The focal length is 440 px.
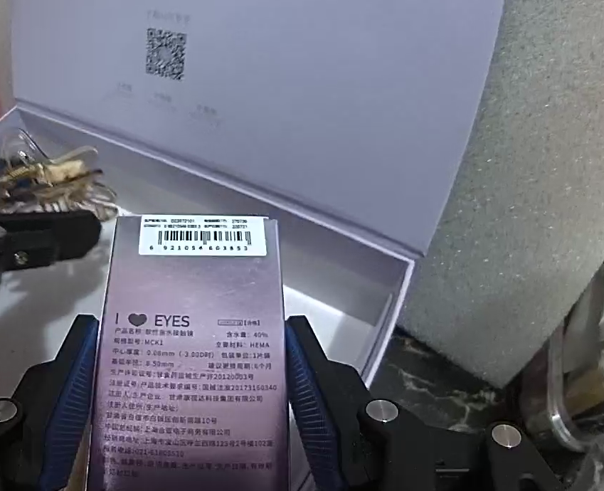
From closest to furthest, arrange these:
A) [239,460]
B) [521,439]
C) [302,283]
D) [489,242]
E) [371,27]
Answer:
1. [521,439]
2. [239,460]
3. [371,27]
4. [489,242]
5. [302,283]

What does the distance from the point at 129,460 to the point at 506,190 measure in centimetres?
13.3

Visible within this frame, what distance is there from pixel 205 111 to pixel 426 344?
0.443 feet

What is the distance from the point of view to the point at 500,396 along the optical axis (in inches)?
7.24

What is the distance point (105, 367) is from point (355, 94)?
10.9 cm

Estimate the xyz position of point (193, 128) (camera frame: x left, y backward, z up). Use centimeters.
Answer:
(4.1, -16.2, 4.6)

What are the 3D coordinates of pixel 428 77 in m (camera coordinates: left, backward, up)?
(-0.040, -0.121, 0.048)

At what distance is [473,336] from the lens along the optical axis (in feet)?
0.55

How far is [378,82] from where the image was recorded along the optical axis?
12.8 cm

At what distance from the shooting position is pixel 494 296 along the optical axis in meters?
0.15

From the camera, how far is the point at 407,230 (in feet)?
0.49

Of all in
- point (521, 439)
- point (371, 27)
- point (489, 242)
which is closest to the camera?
point (521, 439)

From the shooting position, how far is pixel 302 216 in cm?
16.1

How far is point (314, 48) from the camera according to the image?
0.13m

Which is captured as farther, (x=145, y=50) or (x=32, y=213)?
(x=145, y=50)

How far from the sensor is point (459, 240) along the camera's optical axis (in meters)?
0.15

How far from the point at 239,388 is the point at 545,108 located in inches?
4.56

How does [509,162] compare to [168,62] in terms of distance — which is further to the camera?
[168,62]

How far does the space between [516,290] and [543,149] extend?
2.04 inches

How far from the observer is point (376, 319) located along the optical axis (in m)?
0.19

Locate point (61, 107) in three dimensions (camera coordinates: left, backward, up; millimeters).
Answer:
(118, -187, 69)

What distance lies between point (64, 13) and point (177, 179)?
0.316ft

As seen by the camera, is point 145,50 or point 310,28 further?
point 145,50
